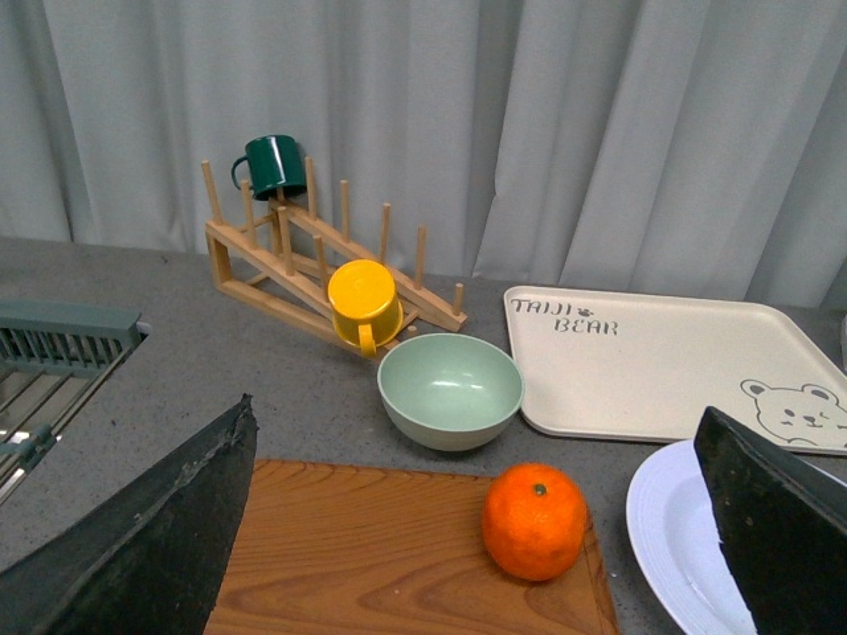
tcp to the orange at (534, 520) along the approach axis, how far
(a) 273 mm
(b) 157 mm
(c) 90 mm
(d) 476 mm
(b)
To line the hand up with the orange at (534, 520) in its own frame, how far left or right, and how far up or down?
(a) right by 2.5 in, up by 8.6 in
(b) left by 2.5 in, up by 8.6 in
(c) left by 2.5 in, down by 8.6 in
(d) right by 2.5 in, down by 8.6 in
(d)
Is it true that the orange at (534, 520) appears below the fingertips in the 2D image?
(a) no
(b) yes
(b)
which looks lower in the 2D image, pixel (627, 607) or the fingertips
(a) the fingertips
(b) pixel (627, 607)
(b)
